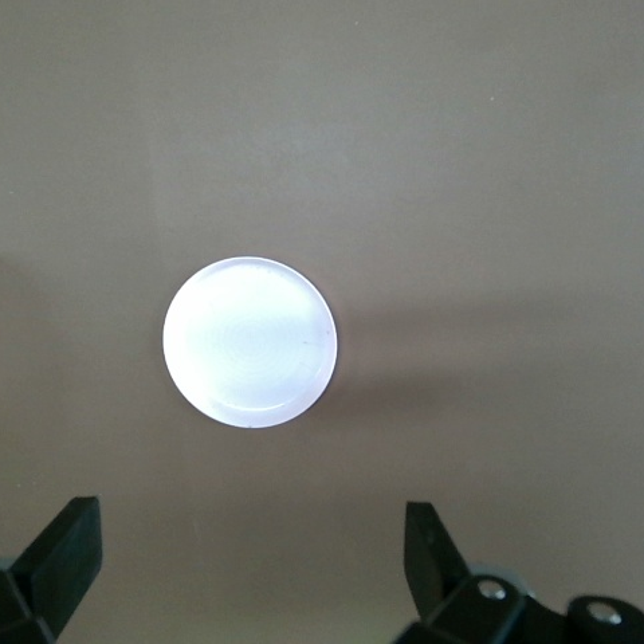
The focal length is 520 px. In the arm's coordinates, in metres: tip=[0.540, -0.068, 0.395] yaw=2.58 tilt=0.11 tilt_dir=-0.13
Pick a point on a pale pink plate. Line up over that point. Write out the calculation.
Pale pink plate: pixel (248, 344)
Going straight down, the gripper lands at: (313, 321)
Offset right in the image ≈ -0.070 m
Offset up in the image ≈ -0.025 m
Image right, in the arm's axes = (cos(yaw), sin(yaw)) = (cos(2.58), sin(2.58)) = (-0.846, 0.533)
Image up, in the arm's axes = (-sin(yaw), cos(yaw)) = (-0.533, -0.846)
Move = offset right × image right + offset up × image up = -0.070 × (-0.846, 0.533) + (-0.025) × (-0.533, -0.846) = (0.073, -0.016) m
Goal = tip + move = (0.540, -0.068) + (0.073, -0.016) = (0.613, -0.084) m
Distance to move = √(0.073² + (-0.016)²) = 0.075 m
Lined up already (within 0.02 m)? 0.075 ≥ 0.02, so no
